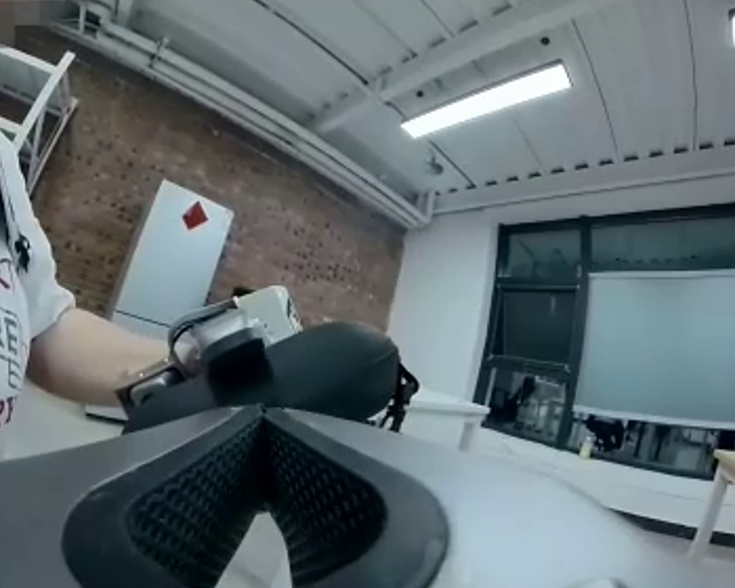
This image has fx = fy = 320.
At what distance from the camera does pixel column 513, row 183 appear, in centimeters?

323

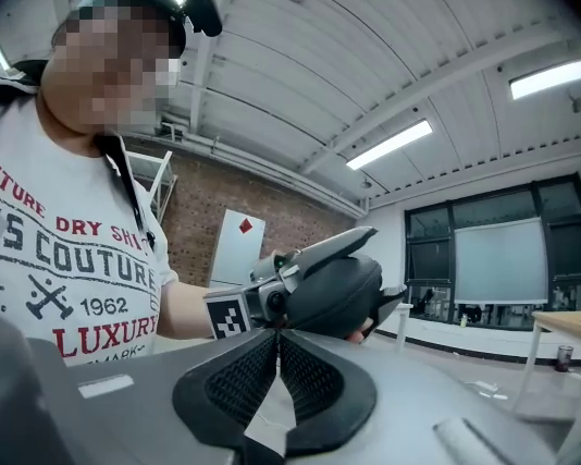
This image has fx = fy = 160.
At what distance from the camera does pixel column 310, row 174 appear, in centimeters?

321

